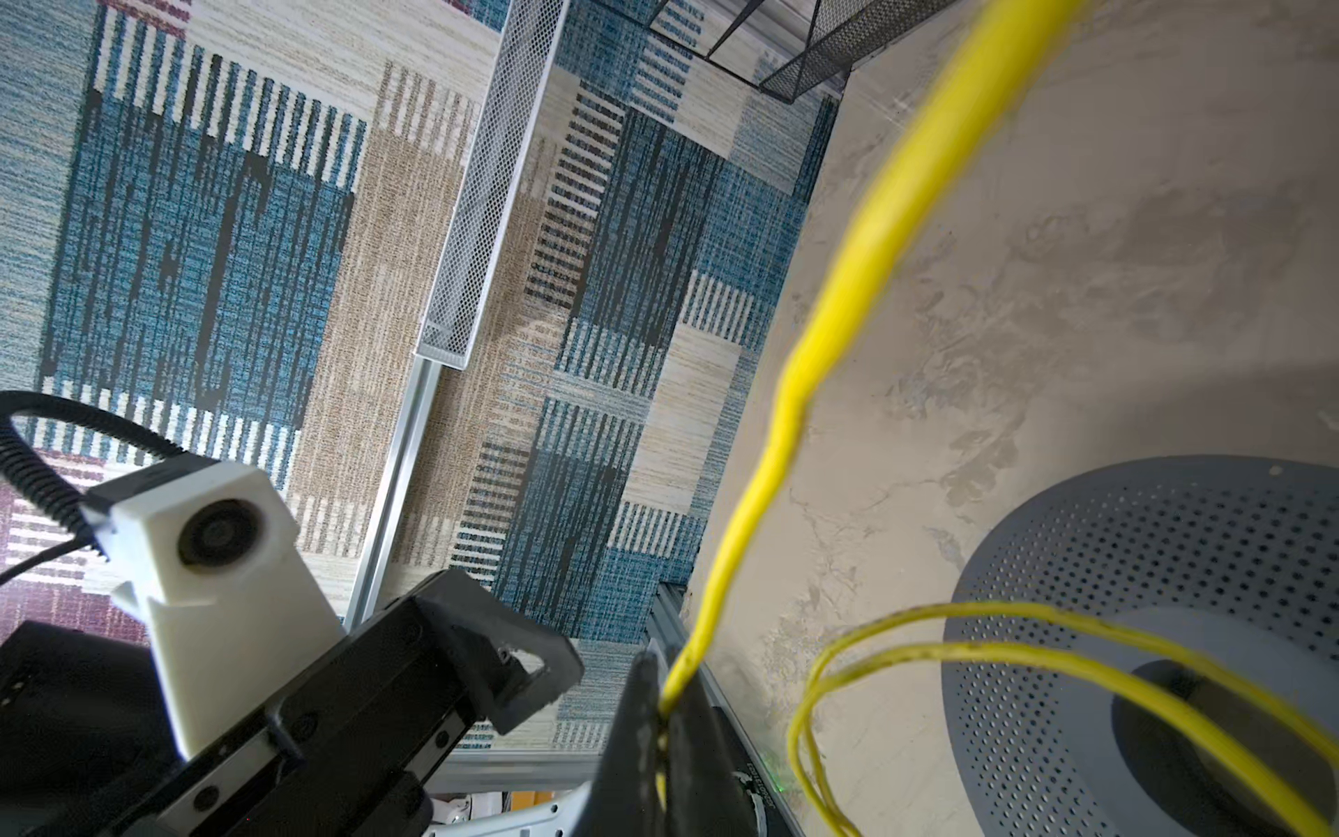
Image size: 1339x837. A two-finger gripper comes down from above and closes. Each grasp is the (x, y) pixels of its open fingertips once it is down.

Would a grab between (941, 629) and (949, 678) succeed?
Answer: Yes

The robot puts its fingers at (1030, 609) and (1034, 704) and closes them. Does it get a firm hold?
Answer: Yes

